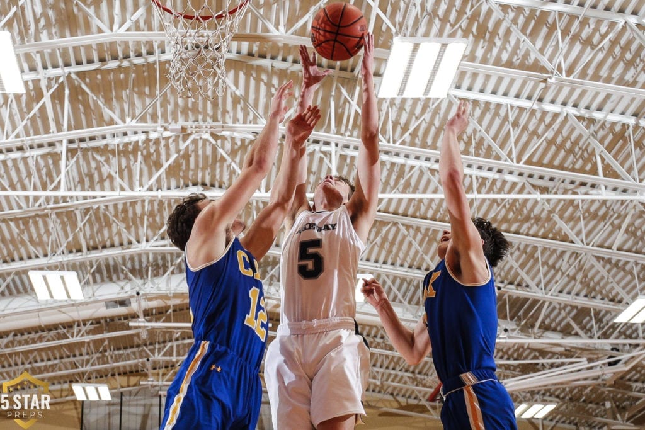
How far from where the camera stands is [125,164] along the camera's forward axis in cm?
1473

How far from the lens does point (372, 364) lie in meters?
24.9

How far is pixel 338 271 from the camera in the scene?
3.85m

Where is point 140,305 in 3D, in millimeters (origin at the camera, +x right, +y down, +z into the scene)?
(-4926, 2433, 17547)

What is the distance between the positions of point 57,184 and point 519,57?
10437 millimetres

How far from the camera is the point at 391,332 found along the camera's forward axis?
456 centimetres

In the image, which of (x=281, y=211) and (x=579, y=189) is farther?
(x=579, y=189)

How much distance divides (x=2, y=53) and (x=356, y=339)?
7398 mm

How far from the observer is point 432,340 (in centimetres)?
394

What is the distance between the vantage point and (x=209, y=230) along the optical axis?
3.56 m

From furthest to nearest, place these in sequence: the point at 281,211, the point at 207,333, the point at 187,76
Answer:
the point at 187,76
the point at 281,211
the point at 207,333

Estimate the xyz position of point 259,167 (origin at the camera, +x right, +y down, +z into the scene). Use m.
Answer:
(-0.37, -0.28, 3.84)

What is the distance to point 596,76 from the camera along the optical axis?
11.5m

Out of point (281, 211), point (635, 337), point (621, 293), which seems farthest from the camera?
point (635, 337)

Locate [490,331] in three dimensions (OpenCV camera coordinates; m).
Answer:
(1.01, 0.70, 3.88)

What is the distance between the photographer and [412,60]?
8.85 metres

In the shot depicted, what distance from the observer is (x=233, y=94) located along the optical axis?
13.3 metres

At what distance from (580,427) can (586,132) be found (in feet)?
61.6

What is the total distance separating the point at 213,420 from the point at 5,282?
53.0 feet

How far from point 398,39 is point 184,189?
9.04m

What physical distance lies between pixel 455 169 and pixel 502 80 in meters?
8.53

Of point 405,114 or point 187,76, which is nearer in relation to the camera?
point 187,76

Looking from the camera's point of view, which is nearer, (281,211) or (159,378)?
(281,211)
